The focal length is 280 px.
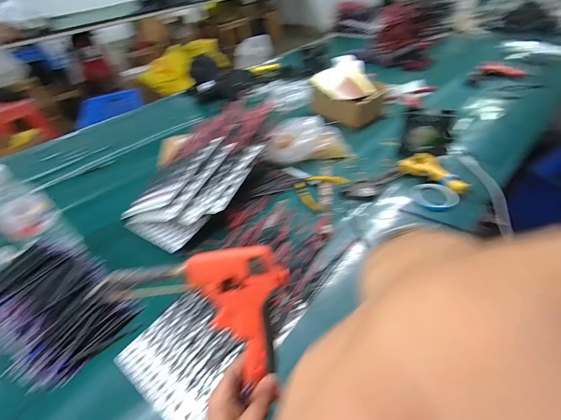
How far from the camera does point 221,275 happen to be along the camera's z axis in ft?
0.896

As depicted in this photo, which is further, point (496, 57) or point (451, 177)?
point (496, 57)

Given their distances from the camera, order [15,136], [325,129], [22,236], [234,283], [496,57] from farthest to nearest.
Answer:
[15,136]
[496,57]
[325,129]
[22,236]
[234,283]

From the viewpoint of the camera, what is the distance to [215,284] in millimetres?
275

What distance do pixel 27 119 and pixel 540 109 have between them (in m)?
3.038

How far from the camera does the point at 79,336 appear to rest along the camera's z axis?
0.453 meters

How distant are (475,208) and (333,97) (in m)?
0.493

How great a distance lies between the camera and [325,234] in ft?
1.866

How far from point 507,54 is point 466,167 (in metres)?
0.998

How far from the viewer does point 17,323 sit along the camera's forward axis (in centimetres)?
43.0

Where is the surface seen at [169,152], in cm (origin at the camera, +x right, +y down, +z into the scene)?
(-31.9, -16.5, 79.8)

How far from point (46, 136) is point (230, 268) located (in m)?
2.569

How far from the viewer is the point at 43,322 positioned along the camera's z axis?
0.444m

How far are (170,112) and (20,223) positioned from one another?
2.594 feet

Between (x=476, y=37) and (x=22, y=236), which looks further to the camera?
(x=476, y=37)

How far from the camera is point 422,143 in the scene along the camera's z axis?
73.2 cm

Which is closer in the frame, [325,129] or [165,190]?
[165,190]

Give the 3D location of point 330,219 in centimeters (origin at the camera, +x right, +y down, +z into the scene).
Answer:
(10.7, 2.1, 59.5)

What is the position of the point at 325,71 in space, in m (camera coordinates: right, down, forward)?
(0.148, -0.457, 0.920)

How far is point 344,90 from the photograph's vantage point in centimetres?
87.3

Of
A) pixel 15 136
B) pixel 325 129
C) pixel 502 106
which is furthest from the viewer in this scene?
pixel 15 136

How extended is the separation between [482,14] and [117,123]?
71.69 inches

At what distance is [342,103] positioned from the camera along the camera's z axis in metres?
0.850
